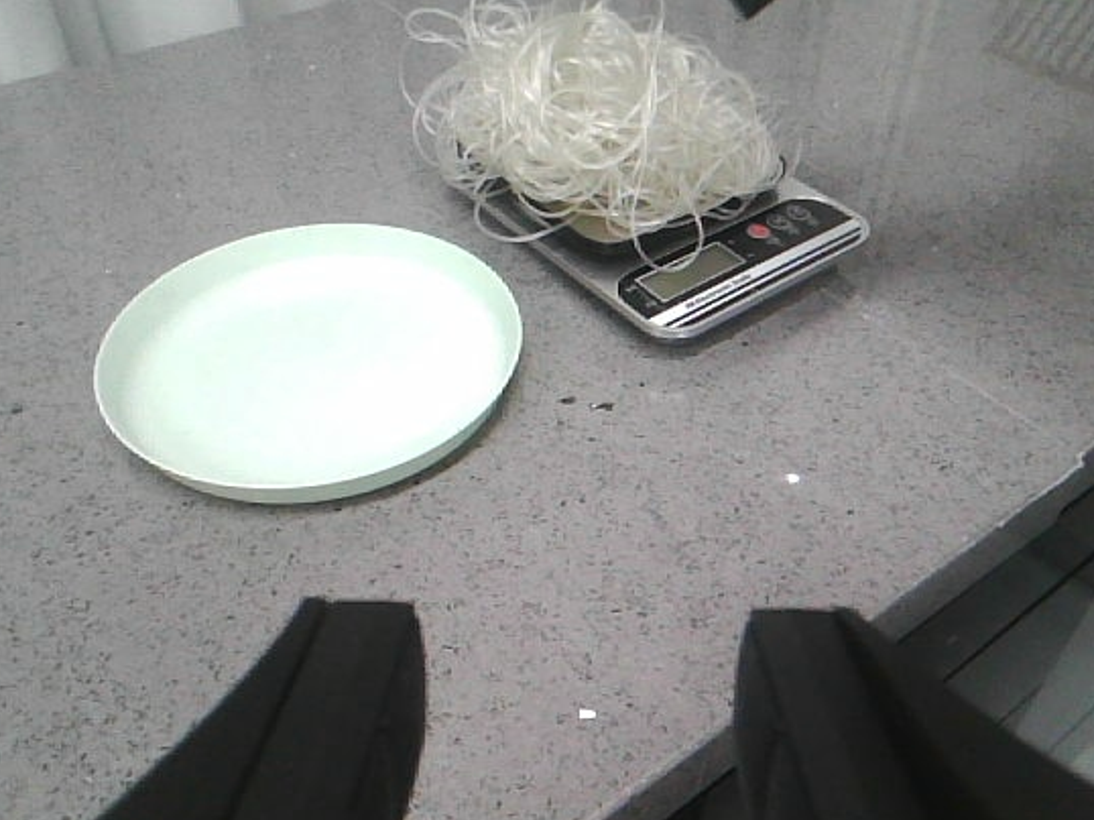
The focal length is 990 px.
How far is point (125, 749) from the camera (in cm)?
32.3
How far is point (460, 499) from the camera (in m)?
0.40
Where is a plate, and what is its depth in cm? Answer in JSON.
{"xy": [308, 359], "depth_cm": 45.8}
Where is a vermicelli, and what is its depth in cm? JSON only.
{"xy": [596, 102], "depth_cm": 45.7}
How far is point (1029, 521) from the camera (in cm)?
41.2
